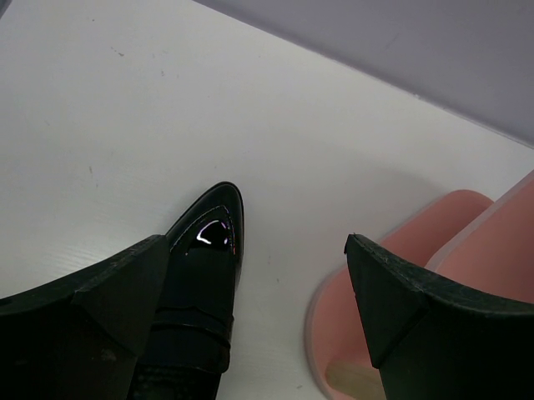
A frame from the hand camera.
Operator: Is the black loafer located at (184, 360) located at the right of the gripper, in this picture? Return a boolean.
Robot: False
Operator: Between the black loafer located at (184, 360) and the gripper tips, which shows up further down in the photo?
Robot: The black loafer located at (184, 360)
